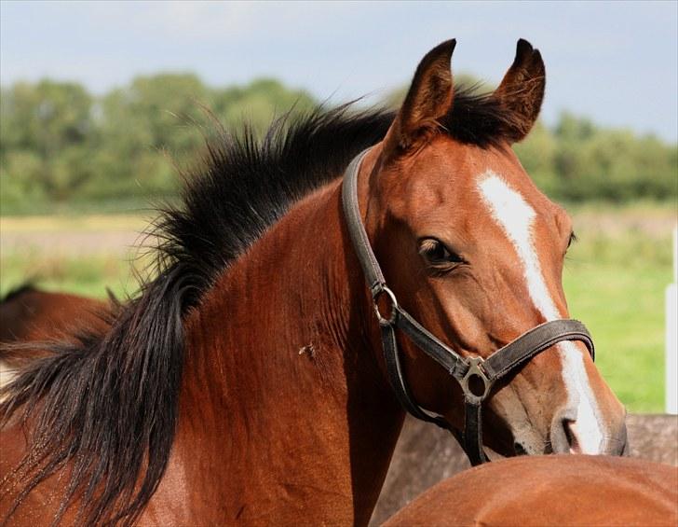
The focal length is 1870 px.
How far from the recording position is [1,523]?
5.01 m

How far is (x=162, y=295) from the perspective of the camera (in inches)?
214

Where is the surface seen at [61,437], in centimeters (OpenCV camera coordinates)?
(-77, 49, 522)

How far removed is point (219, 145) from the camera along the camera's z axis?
19.1ft

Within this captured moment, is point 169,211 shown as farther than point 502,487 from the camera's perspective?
Yes

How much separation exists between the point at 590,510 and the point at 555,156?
73381 millimetres

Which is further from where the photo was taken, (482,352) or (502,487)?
(482,352)

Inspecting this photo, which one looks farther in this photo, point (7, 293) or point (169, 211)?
point (7, 293)

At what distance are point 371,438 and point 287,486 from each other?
0.27 metres

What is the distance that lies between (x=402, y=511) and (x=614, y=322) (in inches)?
1084

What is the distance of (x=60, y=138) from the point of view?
252 feet

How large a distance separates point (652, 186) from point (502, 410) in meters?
68.2

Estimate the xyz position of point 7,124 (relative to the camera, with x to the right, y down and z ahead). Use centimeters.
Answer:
(-1303, -546, 7350)

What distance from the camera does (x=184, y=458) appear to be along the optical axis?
517cm

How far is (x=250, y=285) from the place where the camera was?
5.36 metres

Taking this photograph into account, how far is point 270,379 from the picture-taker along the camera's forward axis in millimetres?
5148

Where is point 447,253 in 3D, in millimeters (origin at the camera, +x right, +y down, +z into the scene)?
(264, -25, 4539)

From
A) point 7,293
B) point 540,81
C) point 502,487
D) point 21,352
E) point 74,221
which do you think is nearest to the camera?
point 502,487

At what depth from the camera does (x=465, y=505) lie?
3.25 meters

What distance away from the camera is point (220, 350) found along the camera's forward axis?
5.34 m

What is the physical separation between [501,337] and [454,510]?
1.20 m

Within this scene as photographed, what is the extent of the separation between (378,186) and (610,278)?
117ft

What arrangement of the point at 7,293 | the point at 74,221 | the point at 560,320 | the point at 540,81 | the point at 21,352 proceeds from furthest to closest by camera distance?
the point at 74,221 → the point at 7,293 → the point at 21,352 → the point at 540,81 → the point at 560,320
